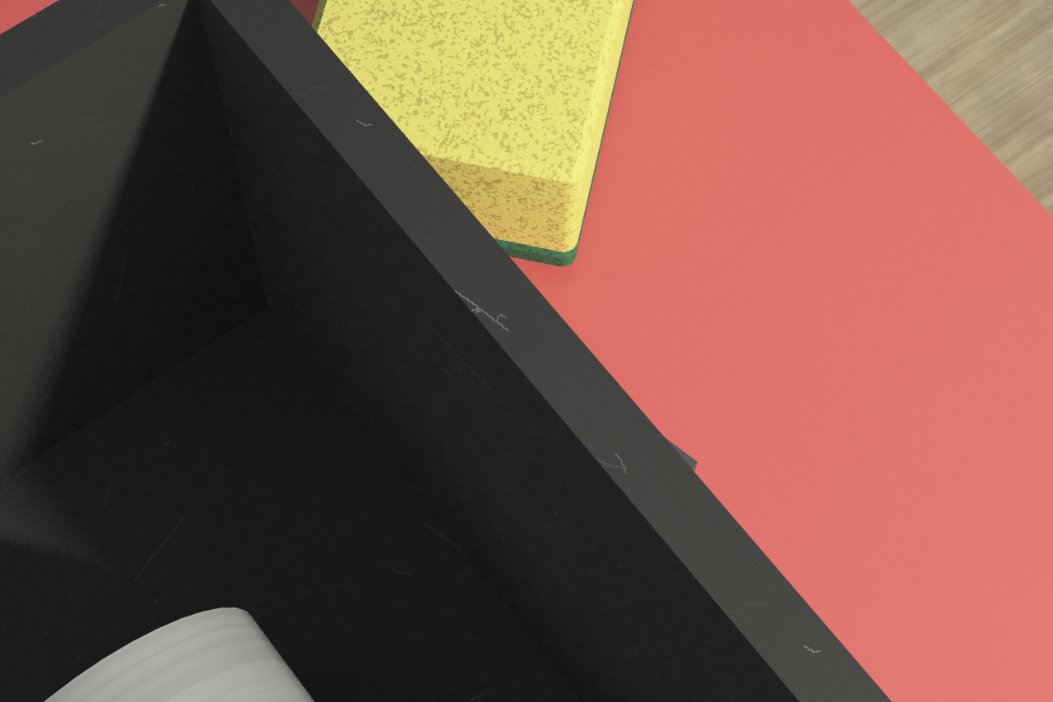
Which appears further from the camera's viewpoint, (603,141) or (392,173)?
(603,141)

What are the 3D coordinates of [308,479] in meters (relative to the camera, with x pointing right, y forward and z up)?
(-0.045, 0.397, -0.026)

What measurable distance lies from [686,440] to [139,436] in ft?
0.37

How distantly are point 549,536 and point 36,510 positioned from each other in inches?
4.88

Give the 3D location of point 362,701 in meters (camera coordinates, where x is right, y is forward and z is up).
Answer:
(-0.032, 0.378, -0.068)

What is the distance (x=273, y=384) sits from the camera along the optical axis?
405 mm

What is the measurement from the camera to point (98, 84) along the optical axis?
0.31m

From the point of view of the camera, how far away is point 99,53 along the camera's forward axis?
12.00 inches

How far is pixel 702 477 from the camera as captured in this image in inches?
15.82

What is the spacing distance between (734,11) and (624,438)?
20.0 centimetres

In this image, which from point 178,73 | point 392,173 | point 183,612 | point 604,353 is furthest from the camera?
point 604,353

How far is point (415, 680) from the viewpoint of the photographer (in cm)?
38.0

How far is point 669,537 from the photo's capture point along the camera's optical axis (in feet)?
0.88

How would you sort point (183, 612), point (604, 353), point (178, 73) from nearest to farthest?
point (178, 73)
point (183, 612)
point (604, 353)

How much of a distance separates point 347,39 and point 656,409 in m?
0.10

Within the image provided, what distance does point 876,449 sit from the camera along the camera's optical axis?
15.96 inches

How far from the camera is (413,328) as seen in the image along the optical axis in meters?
0.32

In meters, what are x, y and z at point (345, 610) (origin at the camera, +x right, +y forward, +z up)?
(-0.036, 0.385, -0.052)

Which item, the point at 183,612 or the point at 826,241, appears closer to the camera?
the point at 183,612

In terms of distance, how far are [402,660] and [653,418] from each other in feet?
0.24

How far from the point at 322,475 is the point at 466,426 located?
0.257 ft

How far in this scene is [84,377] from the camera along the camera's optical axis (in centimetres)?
38.4
